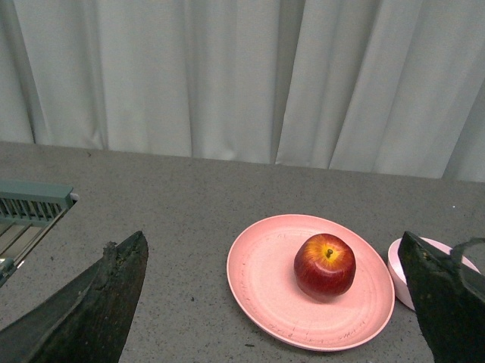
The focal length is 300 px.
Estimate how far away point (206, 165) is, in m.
0.707
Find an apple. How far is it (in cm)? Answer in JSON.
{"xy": [323, 265], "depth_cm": 37.0}
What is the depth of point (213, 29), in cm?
58.2
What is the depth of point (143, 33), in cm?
59.3
